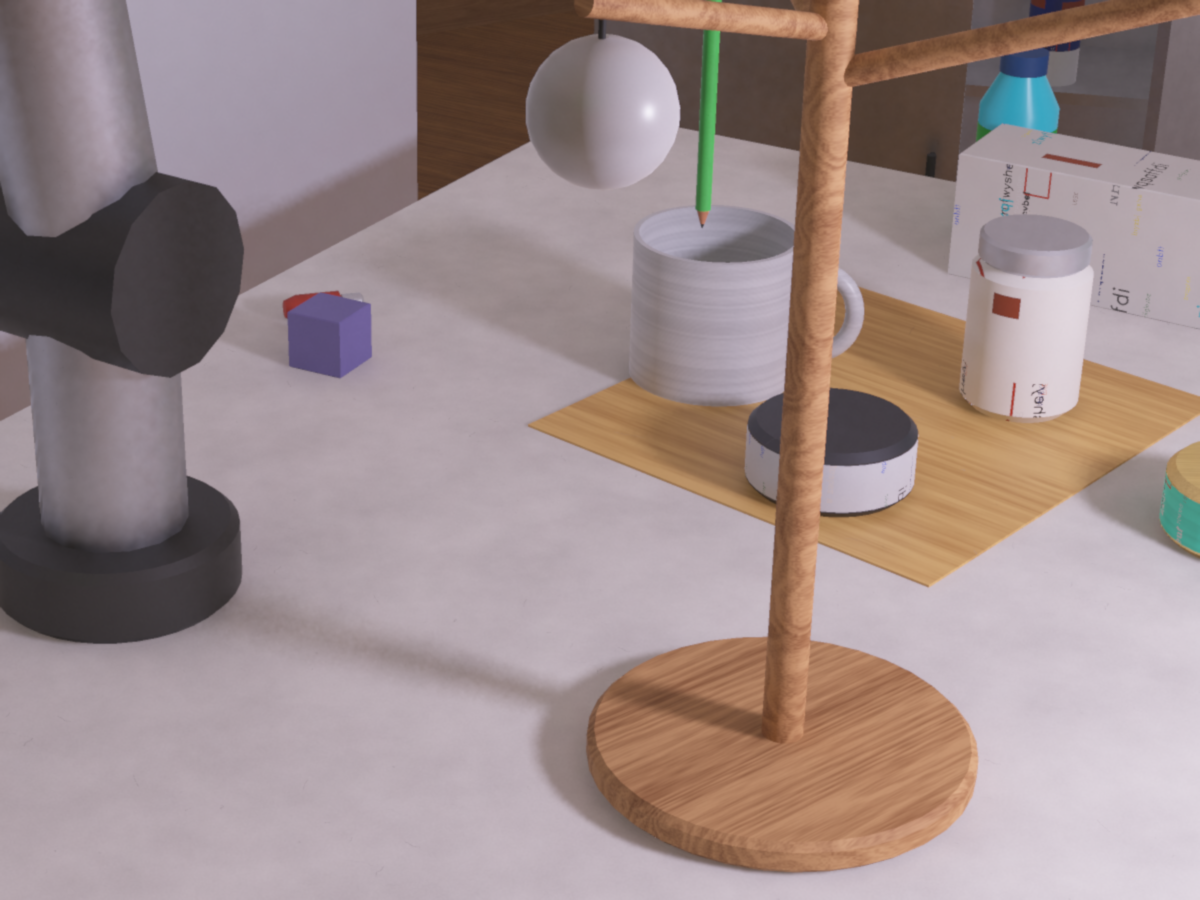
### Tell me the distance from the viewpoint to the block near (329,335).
130 centimeters

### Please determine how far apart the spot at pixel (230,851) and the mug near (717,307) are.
46 centimeters

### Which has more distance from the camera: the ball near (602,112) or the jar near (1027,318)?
the jar

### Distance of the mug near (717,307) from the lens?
126 centimeters

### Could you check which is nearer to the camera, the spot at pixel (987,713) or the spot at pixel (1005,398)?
the spot at pixel (987,713)

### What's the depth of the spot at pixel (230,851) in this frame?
91 centimeters

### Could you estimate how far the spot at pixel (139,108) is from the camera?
98 centimeters

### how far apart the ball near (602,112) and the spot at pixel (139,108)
29 centimeters

